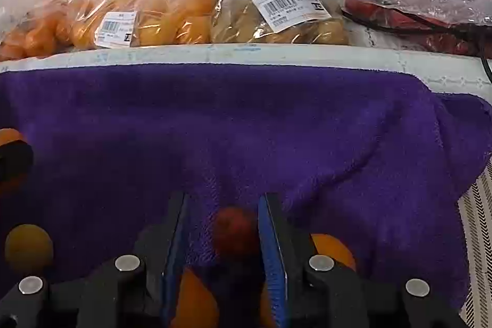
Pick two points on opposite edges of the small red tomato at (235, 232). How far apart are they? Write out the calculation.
Actual span ≈ 2.2 cm
Endpoints: (235, 206), (235, 259)
Span in the image = 259 - 206 = 53 px
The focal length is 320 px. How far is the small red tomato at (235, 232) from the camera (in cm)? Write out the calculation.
Distance = focal length × actual span / span in the image = 320 × 2.2 / 53 = 13.3 cm
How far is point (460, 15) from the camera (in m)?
0.16
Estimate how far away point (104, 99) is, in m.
0.22
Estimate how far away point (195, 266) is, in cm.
13.1
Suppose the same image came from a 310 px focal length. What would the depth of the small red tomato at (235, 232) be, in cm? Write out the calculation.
Distance = focal length × actual span / span in the image = 310 × 2.2 / 53 = 12.9 cm
